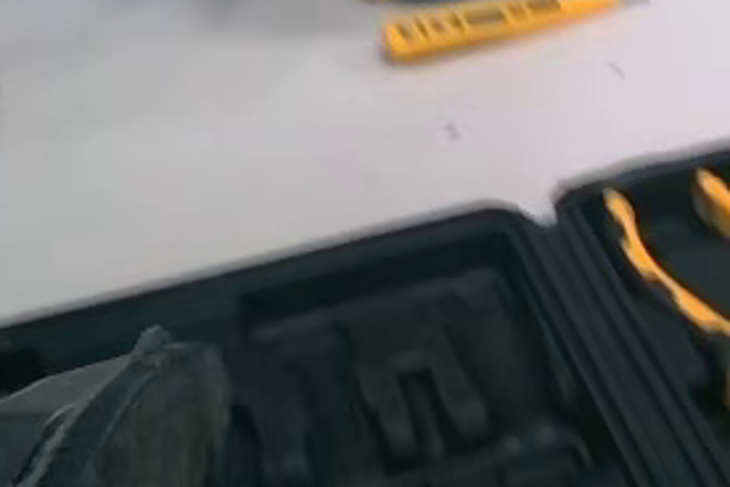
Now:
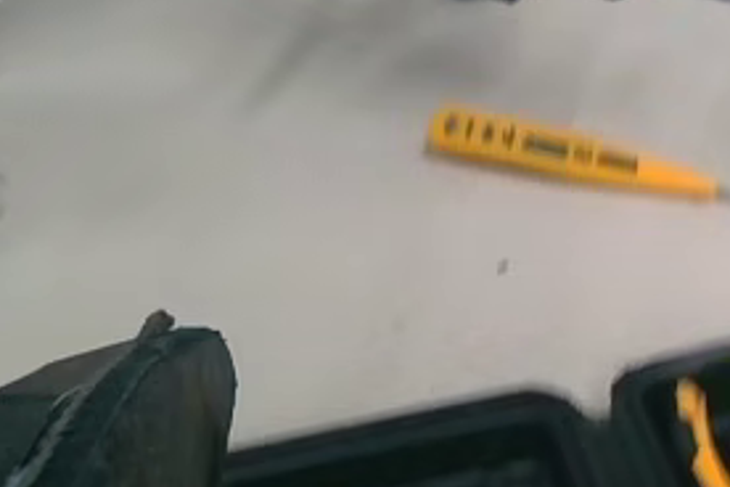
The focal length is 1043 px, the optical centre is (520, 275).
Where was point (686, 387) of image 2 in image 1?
[614, 195]
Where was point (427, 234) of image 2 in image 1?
[385, 108]
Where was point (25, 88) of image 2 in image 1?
[5, 13]
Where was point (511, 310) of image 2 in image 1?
[464, 163]
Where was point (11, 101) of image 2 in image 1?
out of view
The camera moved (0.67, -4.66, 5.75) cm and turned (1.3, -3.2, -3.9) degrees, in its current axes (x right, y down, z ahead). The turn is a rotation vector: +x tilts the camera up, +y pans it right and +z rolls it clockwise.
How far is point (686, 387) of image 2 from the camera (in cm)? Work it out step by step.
Same point in image 1: (614, 195)
Lens distortion: small
Corrected for the turn = (614, 195) rotated by (-1.3, 3.2, 3.9) degrees = (677, 227)
Shift in y = 227 - 387 = -160 px
Pixels from centre = 227 - 275 = -48 px
Depth = (focal length · move down - pixels from centre · move ahead) / shift = (1043 · (-4.66) - (-48) · 5.75) / (-160) = (-4860.38 - (-276)) / (-160) = -4584.38 / (-160) = 28.7 cm
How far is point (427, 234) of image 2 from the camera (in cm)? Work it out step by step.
Same point in image 1: (385, 108)
Lens distortion: small
Corrected for the turn = (385, 108) rotated by (-1.3, 3.2, 3.9) degrees = (455, 126)
Shift in y = 126 - 234 = -108 px
Pixels from centre = 126 - 275 = -149 px
Depth = (focal length · move down - pixels from centre · move ahead) / shift = (1043 · (-4.66) - (-149) · 5.75) / (-108) = (-4860.38 - (-856.75)) / (-108) = -4003.63 / (-108) = 37.1 cm
